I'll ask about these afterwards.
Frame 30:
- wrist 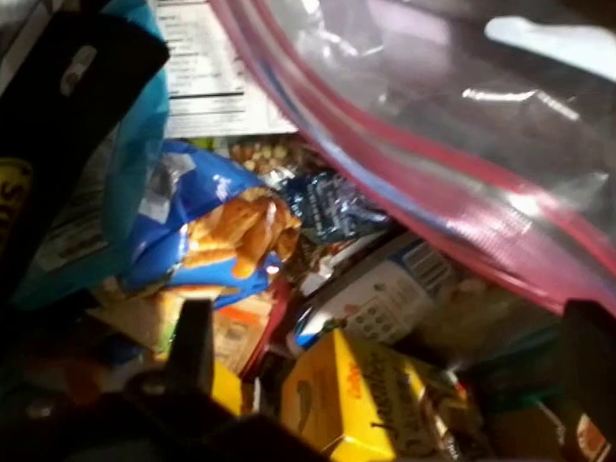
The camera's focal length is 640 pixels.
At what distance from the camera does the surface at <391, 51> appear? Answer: 10.0 inches
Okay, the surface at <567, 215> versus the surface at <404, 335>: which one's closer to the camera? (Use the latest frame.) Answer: The surface at <567, 215>
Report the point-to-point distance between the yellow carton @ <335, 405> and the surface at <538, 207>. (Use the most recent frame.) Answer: 7.8 inches
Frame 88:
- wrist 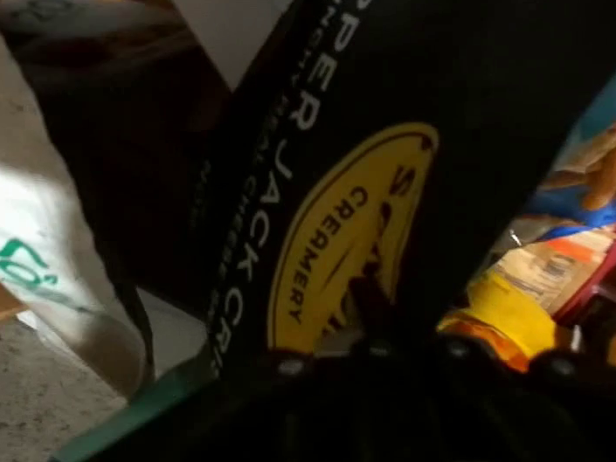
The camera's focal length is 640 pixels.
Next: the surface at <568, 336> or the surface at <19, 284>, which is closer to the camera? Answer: The surface at <19, 284>
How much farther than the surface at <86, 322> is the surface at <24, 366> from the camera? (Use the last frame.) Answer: 13.8 inches
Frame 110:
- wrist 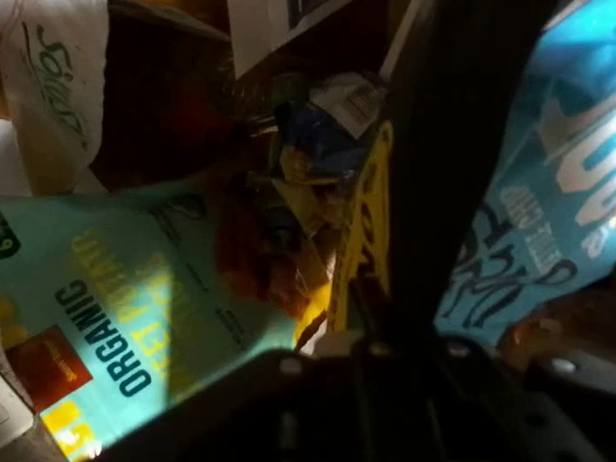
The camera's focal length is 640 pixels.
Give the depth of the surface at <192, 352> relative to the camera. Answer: 17.2 inches
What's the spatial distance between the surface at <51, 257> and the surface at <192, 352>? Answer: 4.5 inches
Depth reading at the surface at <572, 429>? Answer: 3.9 inches
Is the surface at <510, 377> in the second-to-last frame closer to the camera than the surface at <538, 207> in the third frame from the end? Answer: Yep
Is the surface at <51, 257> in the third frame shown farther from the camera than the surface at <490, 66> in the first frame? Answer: Yep
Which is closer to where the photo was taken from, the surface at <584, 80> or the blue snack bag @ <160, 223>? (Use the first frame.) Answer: The surface at <584, 80>
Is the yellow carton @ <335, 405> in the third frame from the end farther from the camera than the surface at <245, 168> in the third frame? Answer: Nope
